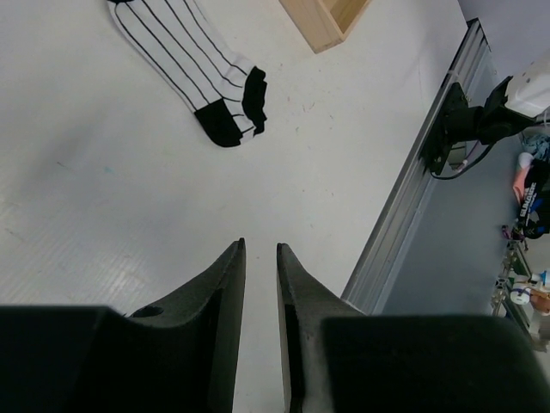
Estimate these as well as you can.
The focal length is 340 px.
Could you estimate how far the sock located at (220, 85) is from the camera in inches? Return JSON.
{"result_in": 14.0}

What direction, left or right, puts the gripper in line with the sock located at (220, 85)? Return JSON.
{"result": "left"}

